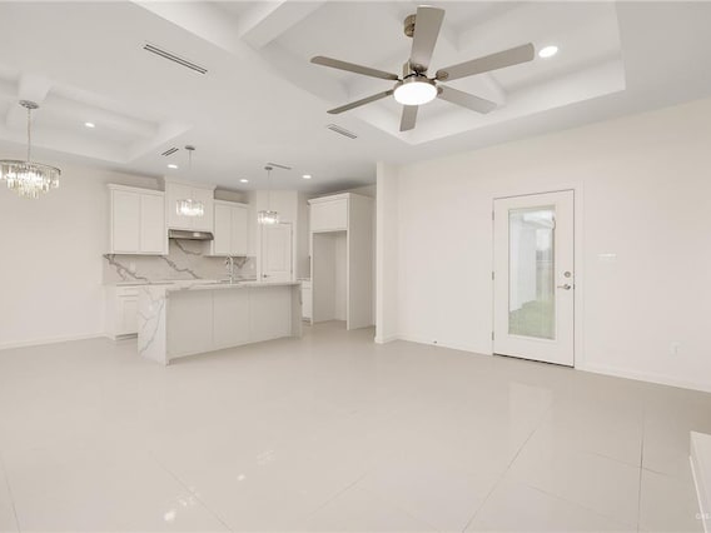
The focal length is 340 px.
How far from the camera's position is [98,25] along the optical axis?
93.7 inches

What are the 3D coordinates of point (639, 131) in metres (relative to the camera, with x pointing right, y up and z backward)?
(3.04, 1.44, -3.57)

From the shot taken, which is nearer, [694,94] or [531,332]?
[694,94]

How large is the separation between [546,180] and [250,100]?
139 inches

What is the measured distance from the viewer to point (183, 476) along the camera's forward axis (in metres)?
2.01

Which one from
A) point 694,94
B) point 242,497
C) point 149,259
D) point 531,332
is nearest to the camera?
point 242,497

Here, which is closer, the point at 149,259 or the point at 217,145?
the point at 217,145

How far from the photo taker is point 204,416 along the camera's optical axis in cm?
280

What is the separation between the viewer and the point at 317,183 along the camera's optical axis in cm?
705

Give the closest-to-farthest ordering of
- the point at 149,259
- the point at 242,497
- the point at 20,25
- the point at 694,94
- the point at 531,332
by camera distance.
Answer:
the point at 242,497, the point at 20,25, the point at 694,94, the point at 531,332, the point at 149,259

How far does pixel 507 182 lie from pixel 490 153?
0.50 metres

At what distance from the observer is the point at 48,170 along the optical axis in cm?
372

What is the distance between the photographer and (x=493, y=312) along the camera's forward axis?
4.64 metres

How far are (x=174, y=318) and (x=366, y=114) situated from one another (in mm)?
3469

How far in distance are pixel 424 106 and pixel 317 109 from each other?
1415 millimetres

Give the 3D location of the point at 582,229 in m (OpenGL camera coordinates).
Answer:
(2.66, 0.43, -3.92)

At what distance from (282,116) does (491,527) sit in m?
3.90

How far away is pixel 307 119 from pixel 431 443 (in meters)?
3.41

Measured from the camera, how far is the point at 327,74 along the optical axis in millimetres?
3342

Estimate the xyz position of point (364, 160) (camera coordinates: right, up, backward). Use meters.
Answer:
(0.16, 1.68, -5.46)

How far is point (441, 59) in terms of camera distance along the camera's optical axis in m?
3.03

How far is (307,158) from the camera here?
5.38 m

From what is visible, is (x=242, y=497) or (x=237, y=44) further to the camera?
(x=237, y=44)
